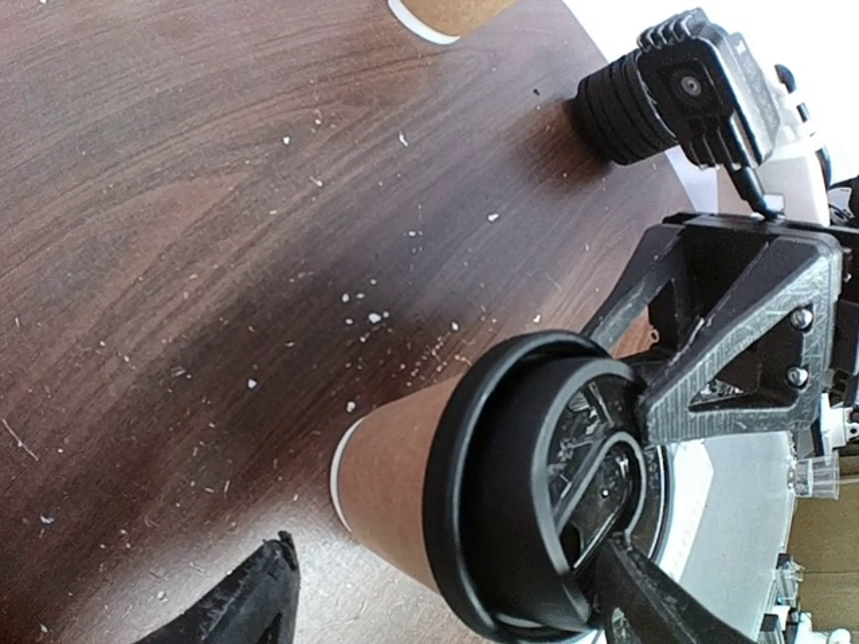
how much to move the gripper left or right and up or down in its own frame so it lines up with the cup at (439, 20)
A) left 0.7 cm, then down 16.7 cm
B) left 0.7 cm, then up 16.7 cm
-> B
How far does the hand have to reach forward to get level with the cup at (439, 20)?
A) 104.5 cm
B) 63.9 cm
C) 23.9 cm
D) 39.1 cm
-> C
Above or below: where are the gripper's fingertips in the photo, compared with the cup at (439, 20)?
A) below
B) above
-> A
